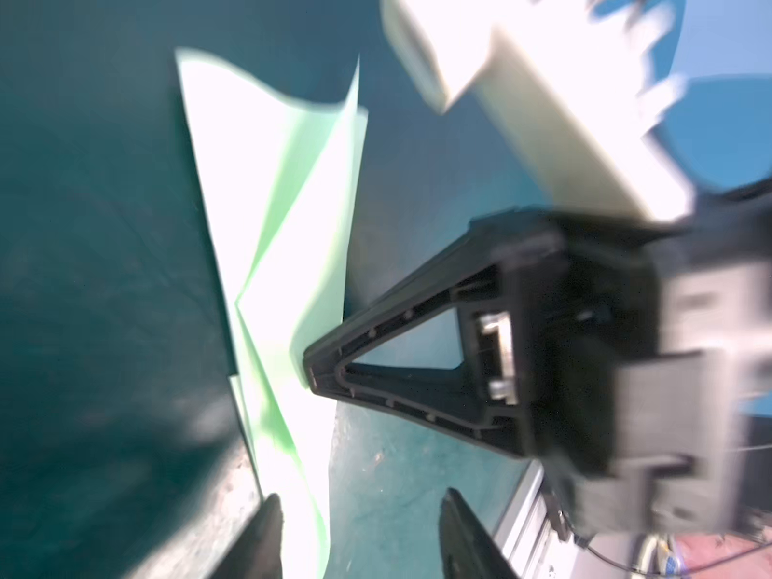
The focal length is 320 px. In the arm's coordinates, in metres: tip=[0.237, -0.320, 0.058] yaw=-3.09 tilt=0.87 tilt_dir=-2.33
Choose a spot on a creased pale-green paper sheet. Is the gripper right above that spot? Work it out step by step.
Creased pale-green paper sheet: pixel (276, 145)
Going straight down, the gripper lands at: (280, 447)
Error right in the picture ≈ -0.006 m
Error up in the picture ≈ 0.114 m
Picture right, in the arm's axes = (cos(yaw), sin(yaw)) = (cos(-3.09), sin(-3.09)) = (-0.999, -0.052)
Picture up, in the arm's axes = (-sin(yaw), cos(yaw)) = (0.052, -0.999)
Move = error right * picture right + error up * picture up = -0.006 * (-0.999, -0.052) + 0.114 * (0.052, -0.999) = (0.012, -0.114) m
Target = tip + move = (0.237, -0.320) + (0.012, -0.114) = (0.249, -0.434) m
Distance to move = sqrt(0.012^2 + (-0.114)^2) = 0.115 m
Lined up (within 0.02 m)? 0.115 >= 0.02, so no
